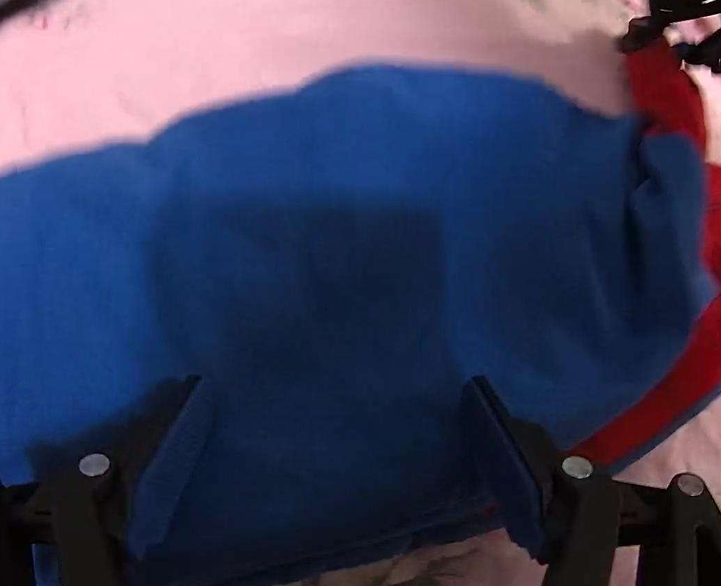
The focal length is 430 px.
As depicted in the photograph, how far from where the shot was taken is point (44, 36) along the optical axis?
0.630ft

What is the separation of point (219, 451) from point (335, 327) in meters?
0.048

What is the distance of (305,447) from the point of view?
10.9cm

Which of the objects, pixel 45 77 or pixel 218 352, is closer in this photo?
pixel 218 352

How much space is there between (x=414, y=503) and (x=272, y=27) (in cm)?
25.3

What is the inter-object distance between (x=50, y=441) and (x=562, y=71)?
1.144 feet

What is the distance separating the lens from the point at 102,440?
10.1 cm

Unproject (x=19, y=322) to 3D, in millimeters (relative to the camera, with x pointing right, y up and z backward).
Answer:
(-107, -11, -103)

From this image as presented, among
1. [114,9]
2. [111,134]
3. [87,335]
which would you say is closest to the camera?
[87,335]

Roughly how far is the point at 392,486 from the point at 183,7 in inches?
11.34

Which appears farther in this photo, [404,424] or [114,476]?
[404,424]

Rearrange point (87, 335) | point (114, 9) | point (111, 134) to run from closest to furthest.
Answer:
point (87, 335) < point (111, 134) < point (114, 9)

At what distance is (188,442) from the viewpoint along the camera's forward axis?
93 mm

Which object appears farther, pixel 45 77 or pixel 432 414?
pixel 45 77

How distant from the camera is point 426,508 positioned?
0.357 feet

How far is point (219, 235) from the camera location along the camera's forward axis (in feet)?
0.399

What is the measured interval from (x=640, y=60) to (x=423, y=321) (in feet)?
0.961

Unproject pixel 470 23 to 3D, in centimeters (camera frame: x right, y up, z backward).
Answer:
(8.1, 18.9, -25.4)

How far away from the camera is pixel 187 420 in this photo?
0.305 ft

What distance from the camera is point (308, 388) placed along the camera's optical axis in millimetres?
114

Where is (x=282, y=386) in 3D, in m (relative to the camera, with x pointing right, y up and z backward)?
(-0.021, -0.026, -0.114)

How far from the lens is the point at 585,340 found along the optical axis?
0.128 metres

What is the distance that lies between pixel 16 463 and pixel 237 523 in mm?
73
